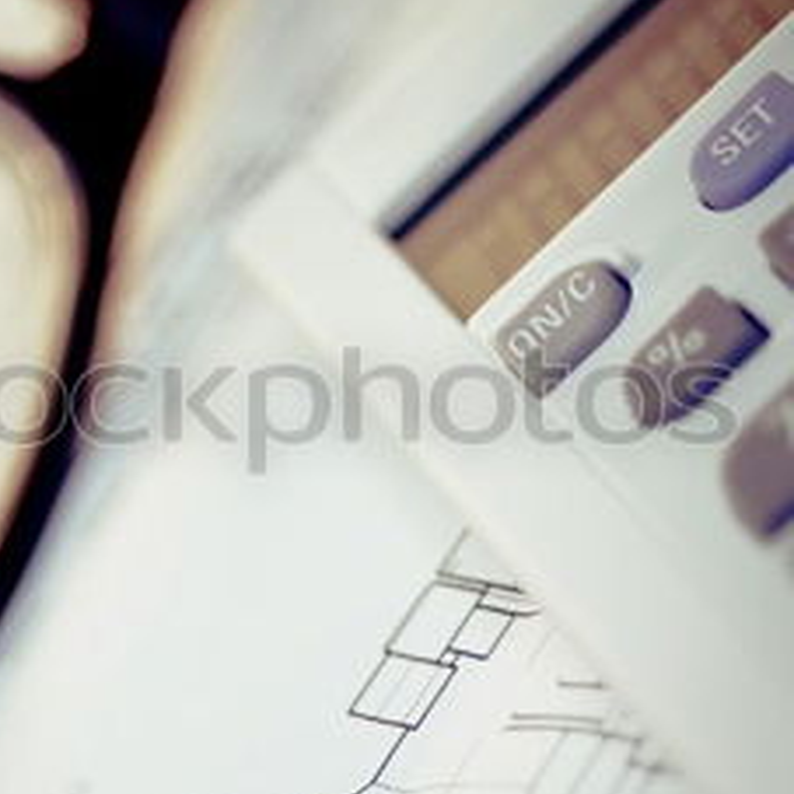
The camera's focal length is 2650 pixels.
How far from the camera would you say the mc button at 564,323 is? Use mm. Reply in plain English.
The mc button at 564,323 lies at roughly 183 millimeters from the camera.

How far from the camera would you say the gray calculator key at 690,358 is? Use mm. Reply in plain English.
The gray calculator key at 690,358 lies at roughly 180 millimeters from the camera.

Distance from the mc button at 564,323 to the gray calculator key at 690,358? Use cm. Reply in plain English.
The gray calculator key at 690,358 and the mc button at 564,323 sit about 0.9 centimeters from each other.

